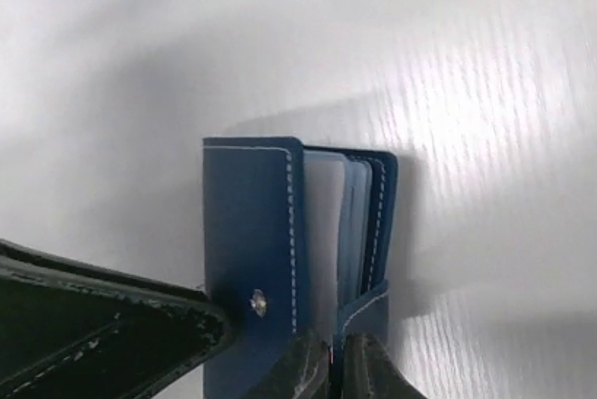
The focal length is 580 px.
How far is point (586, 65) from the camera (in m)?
0.172
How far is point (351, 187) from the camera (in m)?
0.167
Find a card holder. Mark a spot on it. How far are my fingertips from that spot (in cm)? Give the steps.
Where the fingertips would meet: pixel (338, 358), depth ≈ 14.9 cm
Card holder: pixel (264, 250), depth ≈ 17.6 cm
Forward = object depth - fingertip depth = 17.6 - 14.9 = 2.7 cm
Right of the fingertips ≈ -2.3 cm
Down from the fingertips ≈ -3.0 cm
Straight-line distance = √(forward² + right² + down²) = √(2.7² + (-2.3)² + (-3.0)²) = 4.6 cm
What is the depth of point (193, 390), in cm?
24.6
